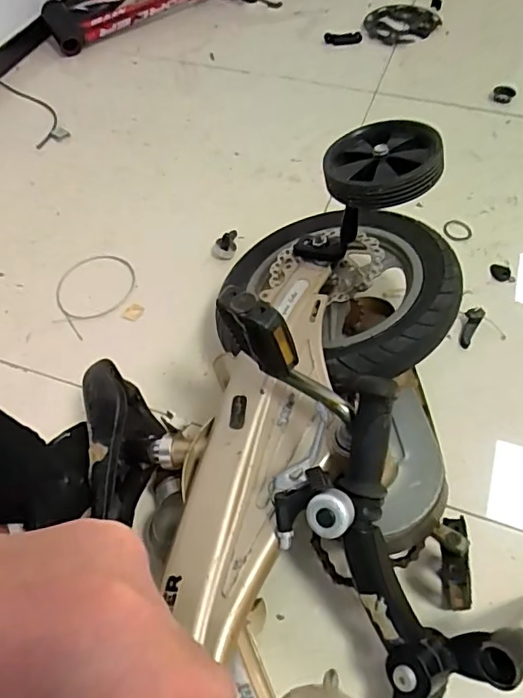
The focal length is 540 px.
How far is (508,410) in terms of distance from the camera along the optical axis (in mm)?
663

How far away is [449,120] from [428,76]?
0.536 ft

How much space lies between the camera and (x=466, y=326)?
2.421ft

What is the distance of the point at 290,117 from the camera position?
1.00 metres

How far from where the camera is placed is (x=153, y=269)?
81.6 centimetres

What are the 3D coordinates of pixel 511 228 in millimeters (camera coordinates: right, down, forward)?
(392, -189, 848)

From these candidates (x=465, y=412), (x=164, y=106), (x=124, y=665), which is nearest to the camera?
(x=124, y=665)

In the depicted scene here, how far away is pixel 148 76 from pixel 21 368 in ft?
2.44

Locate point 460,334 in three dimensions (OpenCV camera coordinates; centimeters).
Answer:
(26.9, -2.0, 73.3)

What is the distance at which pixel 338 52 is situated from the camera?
118.9 centimetres

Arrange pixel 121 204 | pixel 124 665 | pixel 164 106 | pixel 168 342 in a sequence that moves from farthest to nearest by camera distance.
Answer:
pixel 164 106 > pixel 121 204 > pixel 168 342 > pixel 124 665

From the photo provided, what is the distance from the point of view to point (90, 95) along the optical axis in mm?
1101

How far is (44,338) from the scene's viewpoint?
75.3 cm

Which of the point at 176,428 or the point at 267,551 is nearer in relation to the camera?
the point at 267,551

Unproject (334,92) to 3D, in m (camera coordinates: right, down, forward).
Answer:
(0.142, -0.499, 1.040)

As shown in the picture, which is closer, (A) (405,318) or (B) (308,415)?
(B) (308,415)

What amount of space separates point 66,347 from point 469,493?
544 mm

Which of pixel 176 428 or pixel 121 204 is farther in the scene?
pixel 121 204

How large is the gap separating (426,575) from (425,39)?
1.15m

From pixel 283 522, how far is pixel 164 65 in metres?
1.03

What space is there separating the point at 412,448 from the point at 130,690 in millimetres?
446

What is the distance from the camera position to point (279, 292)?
60.4 cm

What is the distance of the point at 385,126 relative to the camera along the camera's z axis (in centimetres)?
51.8
